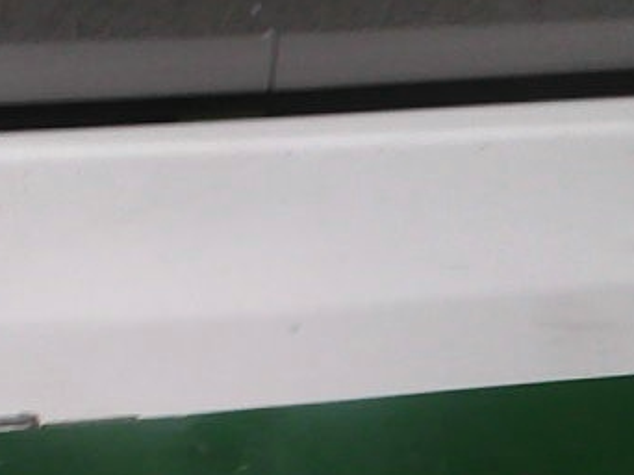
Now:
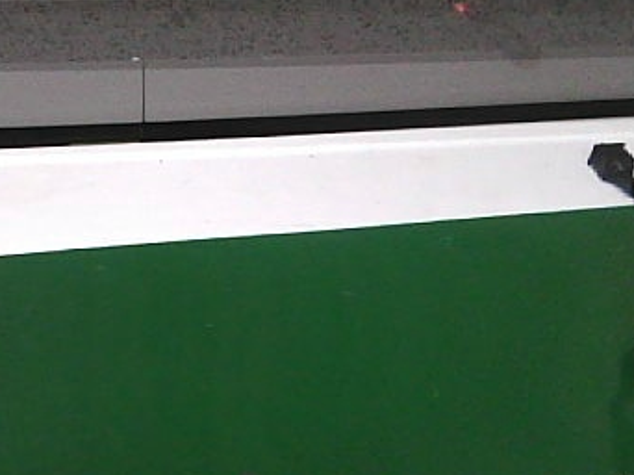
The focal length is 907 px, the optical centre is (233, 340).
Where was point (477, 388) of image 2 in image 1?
out of view
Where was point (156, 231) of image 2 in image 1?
[286, 270]
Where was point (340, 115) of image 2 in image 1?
[530, 80]
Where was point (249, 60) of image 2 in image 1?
[421, 28]
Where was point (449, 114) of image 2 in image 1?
out of view
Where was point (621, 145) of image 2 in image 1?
out of view
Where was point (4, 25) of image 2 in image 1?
out of view
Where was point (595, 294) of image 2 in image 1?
out of view
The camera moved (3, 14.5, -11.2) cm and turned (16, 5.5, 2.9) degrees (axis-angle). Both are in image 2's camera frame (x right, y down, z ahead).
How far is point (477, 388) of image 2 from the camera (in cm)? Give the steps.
Same point in image 1: out of view, so can't triangulate
Depth by eye ≈ 35.5 cm
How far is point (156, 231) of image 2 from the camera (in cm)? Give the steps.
Same point in image 1: (286, 270)
Lens distortion: small
Without the rotation = (286, 270) rotated by (-16, -5.5, -2.9) degrees = (201, 526)
Disparity in y = 526 − 231 = 295 px
Pixels from centre = 526 − 340 = 186 px
Depth = (focal length × move down − pixels from centre × move ahead) ÷ disparity = (907 × 14.5 − 186 × (-11.2)) ÷ 295 = (13151.5 − (-2083.2)) ÷ 295 = 15234.7 ÷ 295 = 51.6 cm
